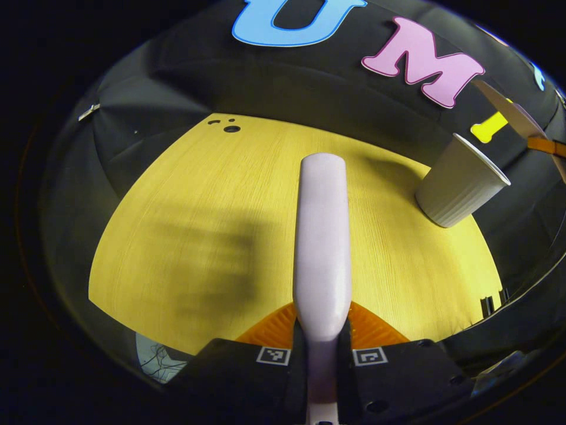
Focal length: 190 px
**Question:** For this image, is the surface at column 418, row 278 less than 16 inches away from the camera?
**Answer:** yes

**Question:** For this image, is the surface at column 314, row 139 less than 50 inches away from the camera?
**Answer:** yes

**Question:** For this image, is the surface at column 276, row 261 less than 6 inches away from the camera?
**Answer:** no

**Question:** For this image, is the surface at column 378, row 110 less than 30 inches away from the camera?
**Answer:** yes

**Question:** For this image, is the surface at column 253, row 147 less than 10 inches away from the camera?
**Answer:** no

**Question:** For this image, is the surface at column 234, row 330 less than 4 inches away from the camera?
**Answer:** no

